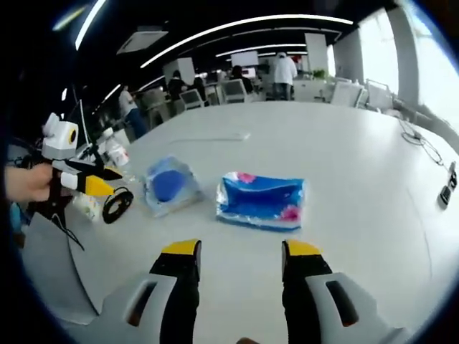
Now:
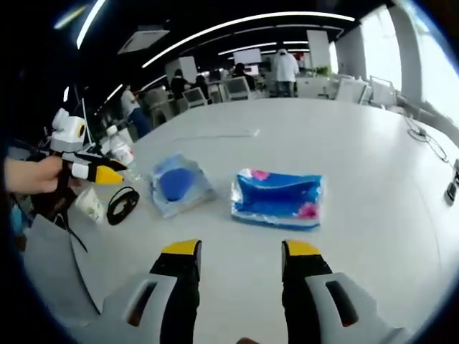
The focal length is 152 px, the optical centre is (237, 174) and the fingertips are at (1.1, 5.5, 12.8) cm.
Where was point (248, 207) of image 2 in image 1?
[233, 208]
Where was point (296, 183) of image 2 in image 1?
[278, 186]
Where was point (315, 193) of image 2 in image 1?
[297, 196]
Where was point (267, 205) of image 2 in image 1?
[251, 207]
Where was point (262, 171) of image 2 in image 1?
[248, 174]
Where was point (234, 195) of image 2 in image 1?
[219, 197]
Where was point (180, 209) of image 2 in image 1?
[171, 209]
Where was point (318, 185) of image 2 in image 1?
[300, 188]
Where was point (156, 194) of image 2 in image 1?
[149, 195]
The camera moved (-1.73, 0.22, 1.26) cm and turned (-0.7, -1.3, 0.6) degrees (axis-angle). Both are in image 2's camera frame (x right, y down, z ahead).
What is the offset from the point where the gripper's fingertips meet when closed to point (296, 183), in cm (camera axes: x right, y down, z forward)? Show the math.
In image 1: (278, 186)
Lens distortion: too large to triangulate
Estimated depth ~ 20.2 cm
Right of the camera ~ 8.2 cm
Down from the camera ~ 1.1 cm
From the fingertips = (right, down, depth) - fingertips = (8.2, 1.1, 20.2) - (1.1, 5.5, 12.8) = (7.1, -4.4, 7.4) cm
Would closing now pinch that exact spot? no
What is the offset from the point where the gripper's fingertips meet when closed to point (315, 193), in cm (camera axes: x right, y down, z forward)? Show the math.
In image 1: (297, 196)
Lens distortion: too large to triangulate
Estimated depth ~ 19.9 cm
Right of the camera ~ 11.2 cm
Down from the camera ~ 2.6 cm
From the fingertips = (right, down, depth) - fingertips = (11.2, 2.6, 19.9) - (1.1, 5.5, 12.8) = (10.1, -2.9, 7.1) cm
Would closing now pinch that exact spot? no
